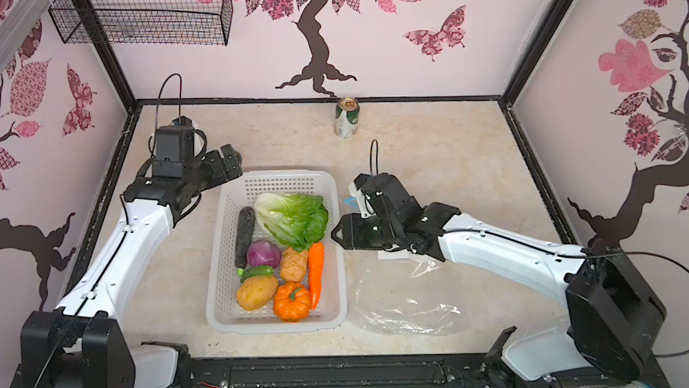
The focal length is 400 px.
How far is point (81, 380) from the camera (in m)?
0.41
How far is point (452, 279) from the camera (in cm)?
89.3
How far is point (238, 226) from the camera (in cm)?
93.9
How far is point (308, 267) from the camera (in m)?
0.87
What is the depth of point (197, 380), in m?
0.76
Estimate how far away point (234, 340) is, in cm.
82.0
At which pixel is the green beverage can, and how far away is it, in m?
(346, 116), 1.068 m
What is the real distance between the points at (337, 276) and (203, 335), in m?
0.31
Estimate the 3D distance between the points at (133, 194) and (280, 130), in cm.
62.8
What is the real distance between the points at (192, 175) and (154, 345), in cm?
28.7
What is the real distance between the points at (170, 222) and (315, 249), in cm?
40.6
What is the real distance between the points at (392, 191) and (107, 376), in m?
0.46
